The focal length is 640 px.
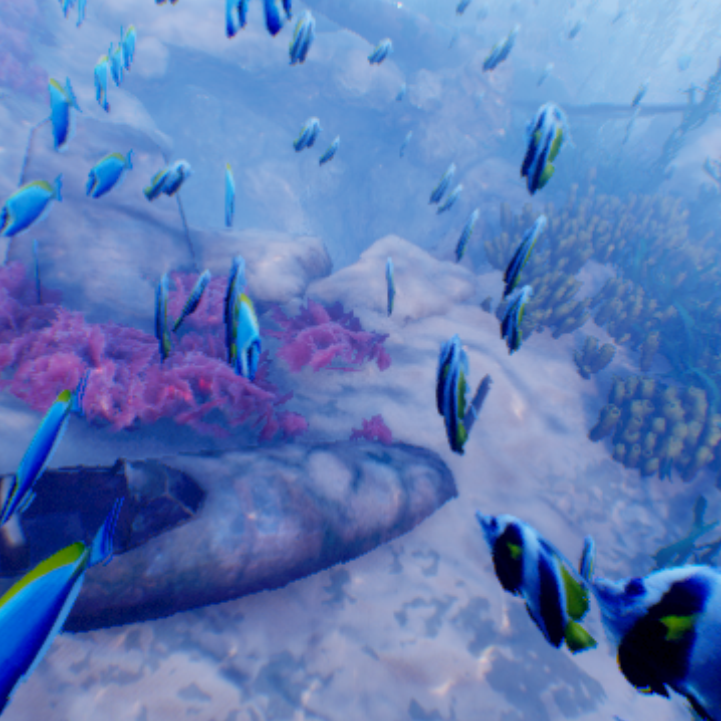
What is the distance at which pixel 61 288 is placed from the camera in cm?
741

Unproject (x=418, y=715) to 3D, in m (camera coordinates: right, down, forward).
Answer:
(0.47, 2.82, 5.29)

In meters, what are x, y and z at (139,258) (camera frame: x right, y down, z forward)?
(-2.85, -1.34, 8.23)

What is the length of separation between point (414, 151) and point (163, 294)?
45.3ft

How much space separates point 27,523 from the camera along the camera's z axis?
5036 mm

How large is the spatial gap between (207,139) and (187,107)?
1.08 meters

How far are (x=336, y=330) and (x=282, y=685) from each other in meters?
4.23

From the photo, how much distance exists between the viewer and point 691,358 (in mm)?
9251

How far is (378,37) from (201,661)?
15765 mm

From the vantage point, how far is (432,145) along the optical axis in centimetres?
1596

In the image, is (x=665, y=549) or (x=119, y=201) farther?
(x=119, y=201)

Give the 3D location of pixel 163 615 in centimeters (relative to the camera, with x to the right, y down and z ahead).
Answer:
(-156, 201, 523)

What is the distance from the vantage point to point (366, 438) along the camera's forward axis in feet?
23.6

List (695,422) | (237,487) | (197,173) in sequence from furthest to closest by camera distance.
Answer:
(197,173) > (695,422) > (237,487)

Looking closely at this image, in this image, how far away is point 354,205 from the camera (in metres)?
17.6

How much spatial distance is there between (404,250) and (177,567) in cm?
601

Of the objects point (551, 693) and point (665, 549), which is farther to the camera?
point (665, 549)

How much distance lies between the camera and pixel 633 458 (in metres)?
8.15

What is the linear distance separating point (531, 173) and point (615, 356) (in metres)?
6.32

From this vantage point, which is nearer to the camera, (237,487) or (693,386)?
(237,487)

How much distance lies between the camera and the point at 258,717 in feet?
16.2

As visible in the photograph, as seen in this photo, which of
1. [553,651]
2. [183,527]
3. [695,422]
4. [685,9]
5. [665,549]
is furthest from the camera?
[685,9]

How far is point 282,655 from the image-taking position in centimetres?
535
